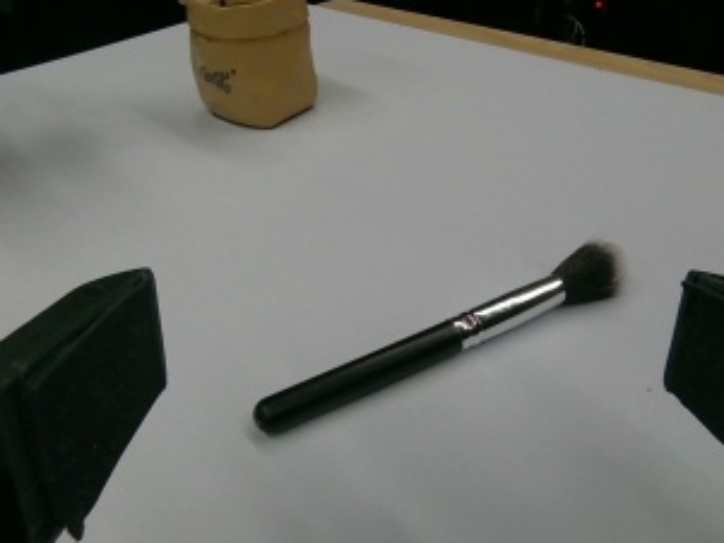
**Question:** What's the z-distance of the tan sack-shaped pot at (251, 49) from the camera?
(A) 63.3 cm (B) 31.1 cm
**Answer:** (B)

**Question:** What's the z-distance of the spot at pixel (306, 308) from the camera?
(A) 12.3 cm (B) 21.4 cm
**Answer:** (B)

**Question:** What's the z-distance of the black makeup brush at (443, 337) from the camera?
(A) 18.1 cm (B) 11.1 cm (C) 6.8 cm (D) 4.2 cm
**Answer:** (A)

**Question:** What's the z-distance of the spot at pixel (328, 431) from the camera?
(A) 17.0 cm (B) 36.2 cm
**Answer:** (A)

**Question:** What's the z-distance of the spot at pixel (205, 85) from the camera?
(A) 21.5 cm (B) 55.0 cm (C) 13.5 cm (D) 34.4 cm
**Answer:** (D)

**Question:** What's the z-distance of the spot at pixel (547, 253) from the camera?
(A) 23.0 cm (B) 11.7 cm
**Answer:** (A)

